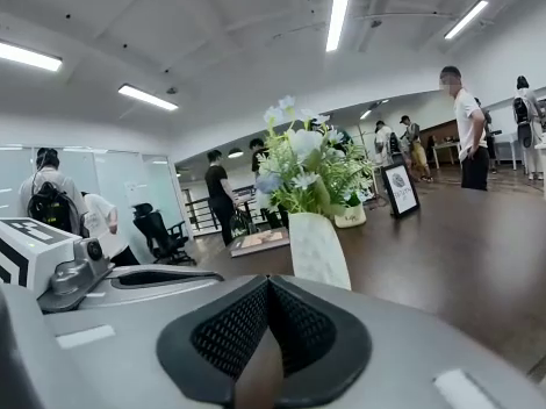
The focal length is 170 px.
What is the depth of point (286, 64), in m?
3.444
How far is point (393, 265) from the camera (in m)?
0.330
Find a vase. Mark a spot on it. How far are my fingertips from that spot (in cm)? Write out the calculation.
Where the fingertips would meet: pixel (258, 269), depth ≈ 10.7 cm
Vase: pixel (318, 249), depth ≈ 19.4 cm
Forward = object depth − fingertip depth = 19.4 − 10.7 = 8.7 cm
Right of the fingertips ≈ 6.5 cm
Down from the fingertips ≈ 2.0 cm
Distance = √(forward² + right² + down²) = √(8.7² + 6.5² + 2.0²) = 11.0 cm
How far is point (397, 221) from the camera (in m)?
0.548
